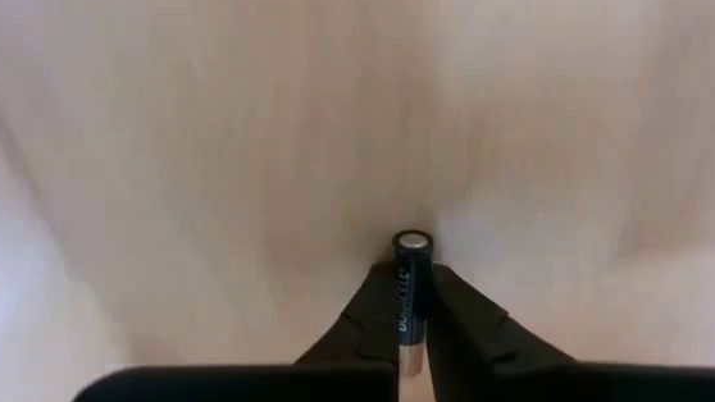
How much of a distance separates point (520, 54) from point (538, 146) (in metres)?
0.021

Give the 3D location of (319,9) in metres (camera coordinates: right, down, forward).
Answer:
(-0.007, -0.036, 0.080)

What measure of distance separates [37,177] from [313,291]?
68 mm

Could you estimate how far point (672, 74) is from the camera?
84mm

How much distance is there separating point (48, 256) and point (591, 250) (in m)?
0.135

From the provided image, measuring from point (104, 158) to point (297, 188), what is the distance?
43 millimetres

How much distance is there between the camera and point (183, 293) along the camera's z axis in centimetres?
10.9

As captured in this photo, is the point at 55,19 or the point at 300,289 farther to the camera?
the point at 300,289

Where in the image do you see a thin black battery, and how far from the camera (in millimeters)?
[409,282], 95 millimeters

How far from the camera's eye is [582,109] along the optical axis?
0.286 feet

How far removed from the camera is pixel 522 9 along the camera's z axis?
0.079m

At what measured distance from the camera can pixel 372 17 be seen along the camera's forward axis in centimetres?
8.0

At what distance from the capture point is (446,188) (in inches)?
3.75

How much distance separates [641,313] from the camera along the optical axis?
111 mm

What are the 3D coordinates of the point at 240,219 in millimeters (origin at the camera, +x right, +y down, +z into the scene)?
(-28, 4, 99)

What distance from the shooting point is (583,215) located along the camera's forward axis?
0.321ft

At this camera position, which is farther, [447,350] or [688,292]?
[688,292]
